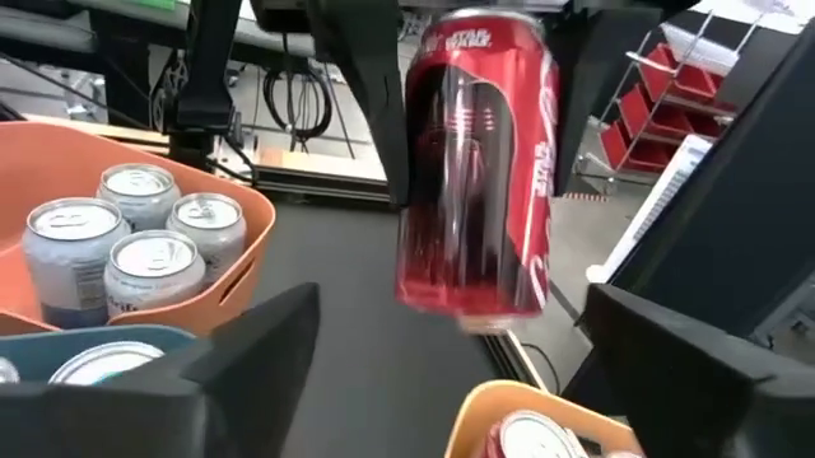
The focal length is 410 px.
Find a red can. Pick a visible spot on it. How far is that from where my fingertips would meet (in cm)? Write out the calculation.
Where the fingertips would meet: pixel (452, 301), depth ≈ 10.9 cm
Red can: pixel (478, 172), depth ≈ 15.4 cm
Forward = object depth − fingertip depth = 15.4 − 10.9 = 4.5 cm
Right of the fingertips ≈ 1.4 cm
Down from the fingertips ≈ -4.0 cm
Straight-line distance = √(forward² + right² + down²) = √(4.5² + 1.4² + (-4.0)²) = 6.2 cm
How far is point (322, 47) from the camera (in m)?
0.169
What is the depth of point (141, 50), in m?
0.775
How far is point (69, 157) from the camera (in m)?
0.406
